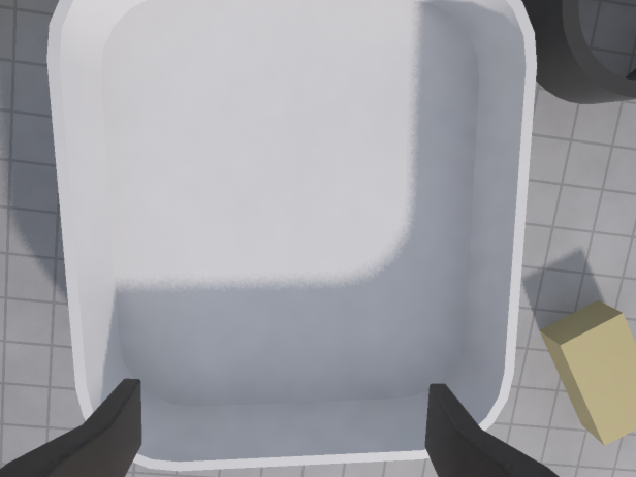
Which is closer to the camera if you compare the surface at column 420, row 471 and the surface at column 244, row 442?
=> The surface at column 244, row 442 sits closer.
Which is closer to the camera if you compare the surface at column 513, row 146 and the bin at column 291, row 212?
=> The surface at column 513, row 146 sits closer.
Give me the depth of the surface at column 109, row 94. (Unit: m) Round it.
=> Estimated at 0.29 metres.
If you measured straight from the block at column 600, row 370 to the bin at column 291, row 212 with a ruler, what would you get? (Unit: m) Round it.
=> That's roughly 0.21 metres.
